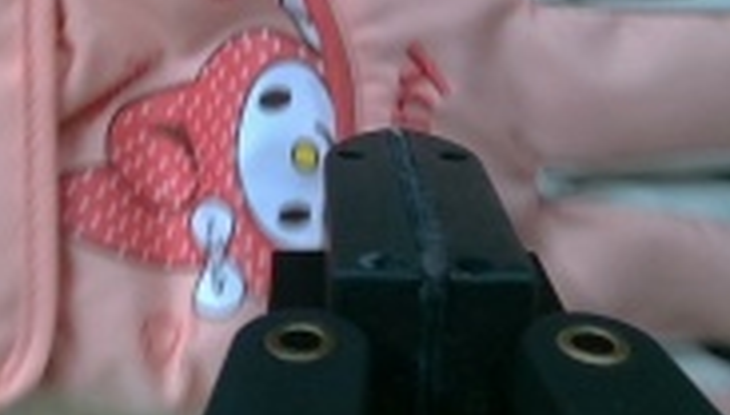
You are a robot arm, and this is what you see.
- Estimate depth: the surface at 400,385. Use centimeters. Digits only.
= 8.1
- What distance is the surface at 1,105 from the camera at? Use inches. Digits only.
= 5.1
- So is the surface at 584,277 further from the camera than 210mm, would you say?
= No.
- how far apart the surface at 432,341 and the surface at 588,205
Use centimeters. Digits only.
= 5.3
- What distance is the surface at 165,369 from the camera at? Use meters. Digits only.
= 0.130
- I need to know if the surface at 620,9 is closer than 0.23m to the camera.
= Yes.
